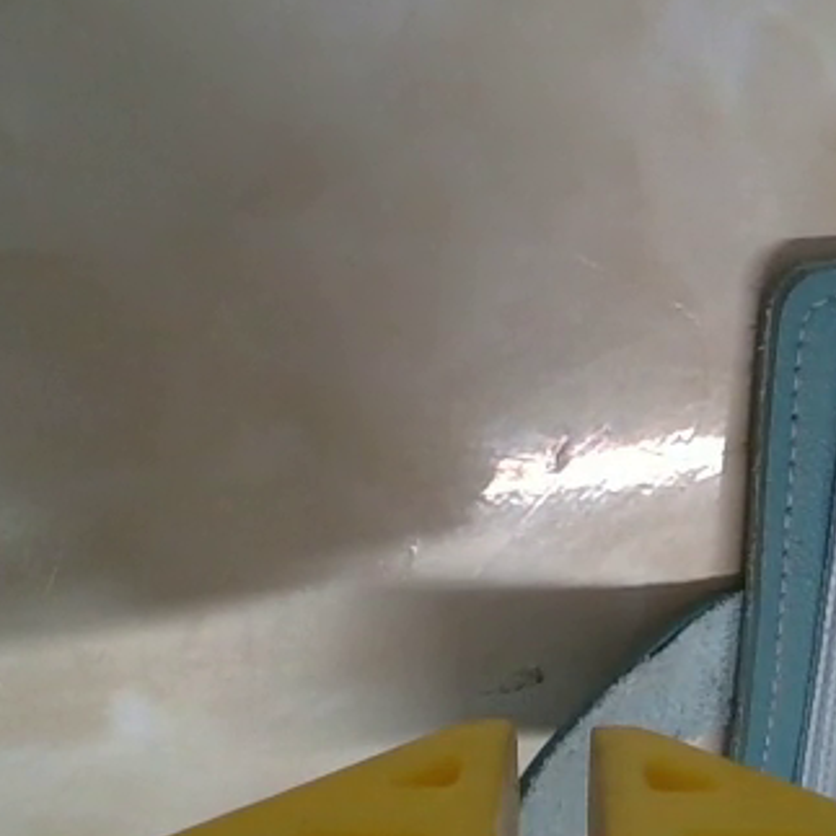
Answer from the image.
Question: How much lateral travel brings the tool tip in line with the teal card holder at (798, 451)? Answer in a sentence.
Answer: Taken left-right from the claw, the teal card holder at (798, 451) is located 2.8 centimetres right.

Question: How far away from the viewer does the teal card holder at (798, 451) sit? Answer in a sentence.
Answer: From the viewpoint of this photo, the teal card holder at (798, 451) is 11.9 centimetres away.

